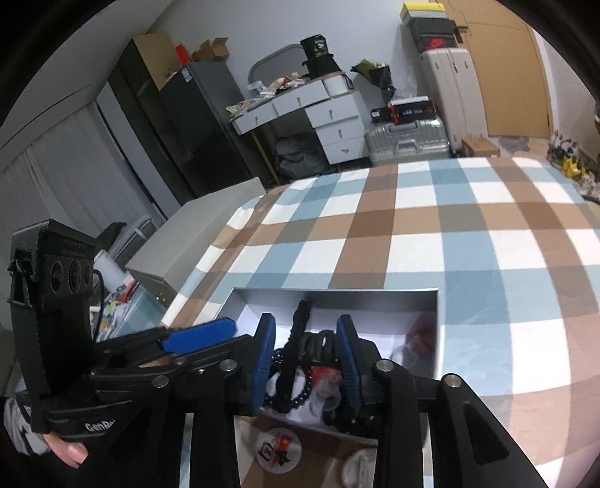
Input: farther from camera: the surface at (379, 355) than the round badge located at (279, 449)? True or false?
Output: false
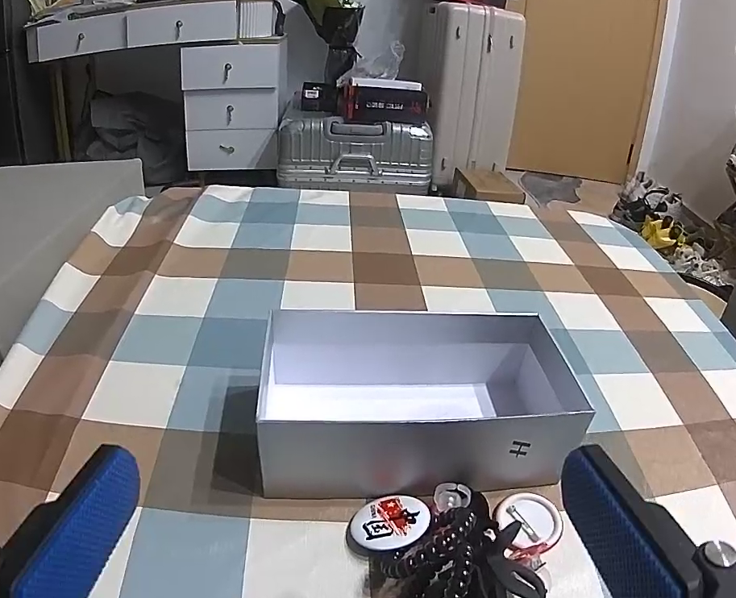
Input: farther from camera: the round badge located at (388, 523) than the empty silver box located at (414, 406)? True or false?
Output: false
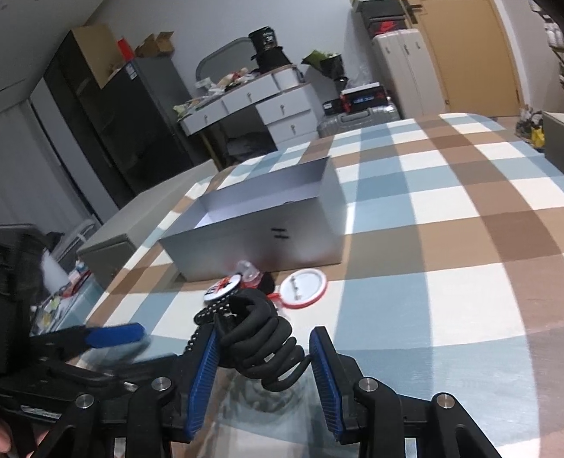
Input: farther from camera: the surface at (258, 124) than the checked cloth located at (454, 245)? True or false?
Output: true
